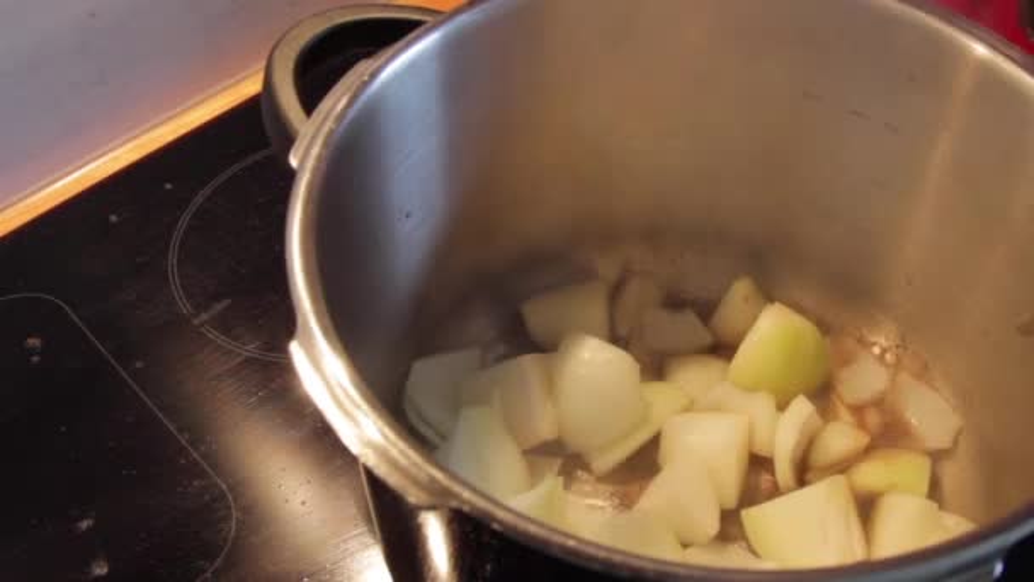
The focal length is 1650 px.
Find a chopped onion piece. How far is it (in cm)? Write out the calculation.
Position in the image: (808, 526)
Edges: (744, 530), (861, 523)
Size in pixels = √((861 - 744)² + (530 - 523)²) = 117 px
True size ≈ 3.8 cm
Depth = focal length × true size / size in pixels = 1650 × 3.8 / 117 = 53.6 cm
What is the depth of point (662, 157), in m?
0.598
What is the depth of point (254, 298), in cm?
59.0
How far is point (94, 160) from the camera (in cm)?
65.9
